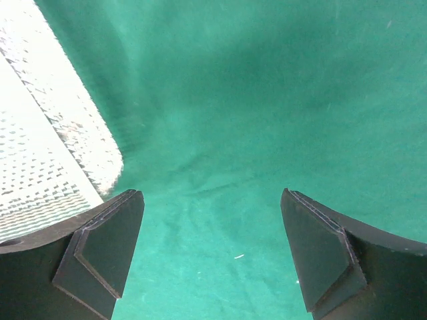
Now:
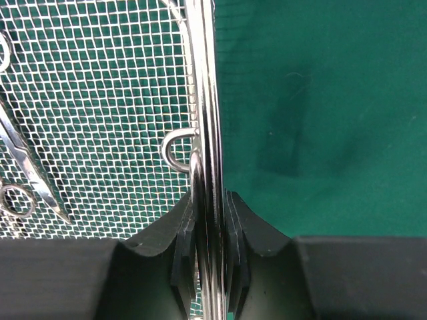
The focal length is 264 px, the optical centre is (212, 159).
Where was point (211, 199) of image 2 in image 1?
moved
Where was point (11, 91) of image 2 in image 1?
out of view
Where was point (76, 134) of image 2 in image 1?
out of view
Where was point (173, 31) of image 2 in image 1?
out of view
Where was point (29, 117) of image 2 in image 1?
out of view
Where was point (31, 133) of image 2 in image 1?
out of view
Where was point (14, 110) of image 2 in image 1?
out of view
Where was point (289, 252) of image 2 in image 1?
on the gripper
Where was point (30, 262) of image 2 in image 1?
on the gripper
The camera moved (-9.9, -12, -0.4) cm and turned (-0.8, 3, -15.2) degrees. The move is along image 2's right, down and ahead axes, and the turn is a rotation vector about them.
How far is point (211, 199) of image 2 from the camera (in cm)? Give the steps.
Match in image 1: it moved, so can't triangulate
Depth by eye: about 10.6 cm
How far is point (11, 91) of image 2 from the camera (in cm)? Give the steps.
Match in image 1: out of view, so can't triangulate
Depth by eye: about 15.2 cm
